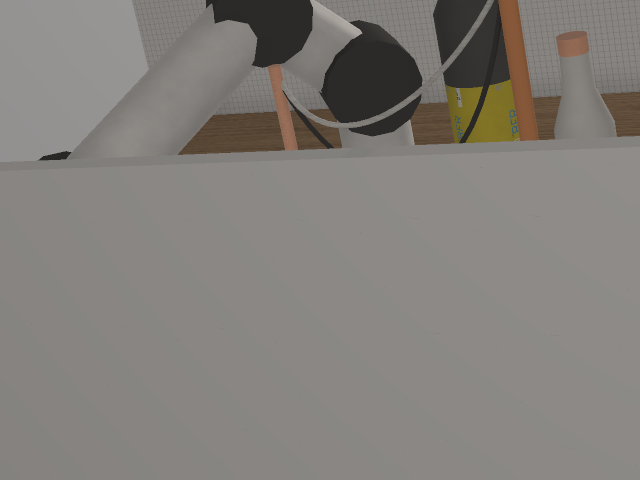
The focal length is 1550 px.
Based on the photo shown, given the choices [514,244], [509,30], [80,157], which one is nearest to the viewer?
[514,244]

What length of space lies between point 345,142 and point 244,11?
20.4 cm

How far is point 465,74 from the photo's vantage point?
1672 mm

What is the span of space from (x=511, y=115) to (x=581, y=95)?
0.618ft

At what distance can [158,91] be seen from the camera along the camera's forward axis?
5.269 ft

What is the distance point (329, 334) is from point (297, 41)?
2.101 ft

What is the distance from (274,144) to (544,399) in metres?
1.17

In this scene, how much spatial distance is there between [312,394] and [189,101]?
22.41 inches

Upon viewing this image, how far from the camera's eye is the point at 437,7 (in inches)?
65.98

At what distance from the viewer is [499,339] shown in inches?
40.78

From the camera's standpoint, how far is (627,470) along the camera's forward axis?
1.03 m

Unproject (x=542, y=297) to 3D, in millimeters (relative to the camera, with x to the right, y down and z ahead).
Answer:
(145, 37, 1009)

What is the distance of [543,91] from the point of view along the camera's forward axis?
2.13m

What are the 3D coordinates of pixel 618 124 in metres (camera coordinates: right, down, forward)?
(0.377, -0.146, 1.957)

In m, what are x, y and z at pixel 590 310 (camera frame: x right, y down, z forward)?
(0.174, 0.045, 0.997)

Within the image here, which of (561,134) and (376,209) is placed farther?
(561,134)

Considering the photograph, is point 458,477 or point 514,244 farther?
point 458,477

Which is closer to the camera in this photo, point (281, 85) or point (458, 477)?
point (458, 477)

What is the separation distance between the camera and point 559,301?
100.4 centimetres

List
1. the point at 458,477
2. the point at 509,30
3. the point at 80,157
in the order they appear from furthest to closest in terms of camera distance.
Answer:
the point at 80,157
the point at 509,30
the point at 458,477

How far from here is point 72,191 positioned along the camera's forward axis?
1144 mm

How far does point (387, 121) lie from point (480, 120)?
10.4 cm

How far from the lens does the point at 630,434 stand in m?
1.02
